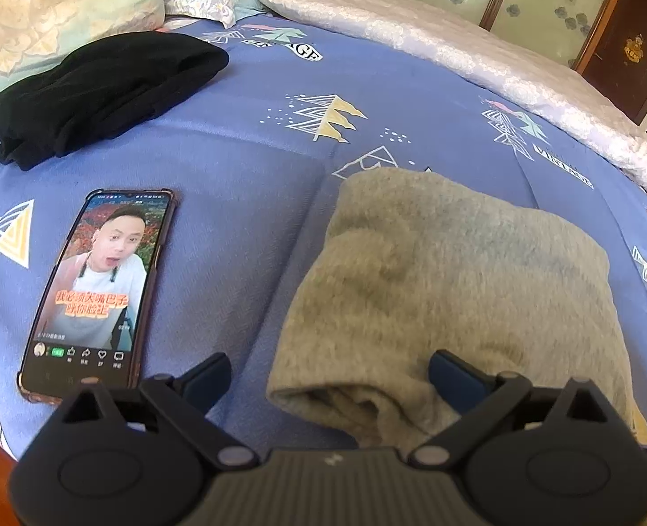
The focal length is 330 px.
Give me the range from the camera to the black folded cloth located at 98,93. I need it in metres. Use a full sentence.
The black folded cloth located at 98,93 is at a depth of 0.231 metres.

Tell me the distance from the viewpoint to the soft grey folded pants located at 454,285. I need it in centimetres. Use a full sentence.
In camera coordinates, the soft grey folded pants located at 454,285 has a depth of 16.0 centimetres.

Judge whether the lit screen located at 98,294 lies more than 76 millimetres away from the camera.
Yep.

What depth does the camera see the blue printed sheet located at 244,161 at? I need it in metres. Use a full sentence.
Measured from the camera, the blue printed sheet located at 244,161 is 0.276 metres away.

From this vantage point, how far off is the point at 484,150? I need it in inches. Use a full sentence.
The distance from the camera to the point at 484,150 is 16.4 inches.

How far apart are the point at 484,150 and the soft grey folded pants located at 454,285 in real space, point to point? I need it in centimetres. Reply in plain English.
Straight-line distance, the point at 484,150 to the soft grey folded pants located at 454,285: 35.1 centimetres.

